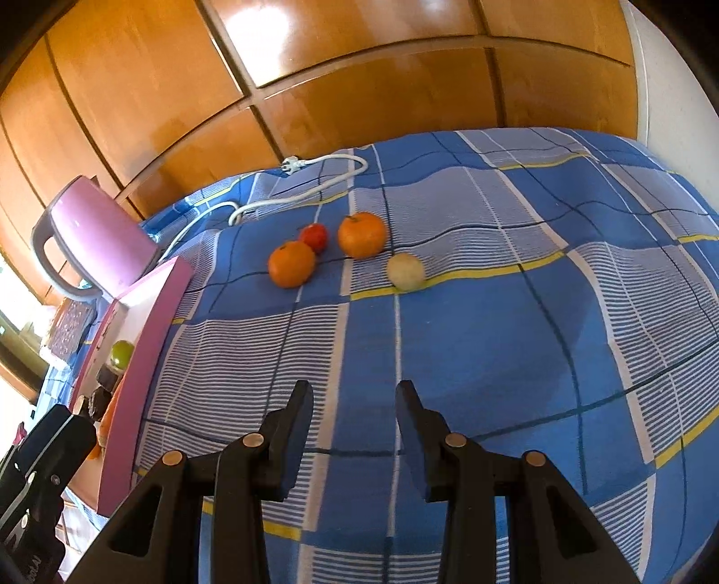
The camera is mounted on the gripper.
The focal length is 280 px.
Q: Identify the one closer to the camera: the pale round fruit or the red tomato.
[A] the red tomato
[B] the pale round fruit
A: B
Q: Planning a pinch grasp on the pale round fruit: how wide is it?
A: 2.5 cm
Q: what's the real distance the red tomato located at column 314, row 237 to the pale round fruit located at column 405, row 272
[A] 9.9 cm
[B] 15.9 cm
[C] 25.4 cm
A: A
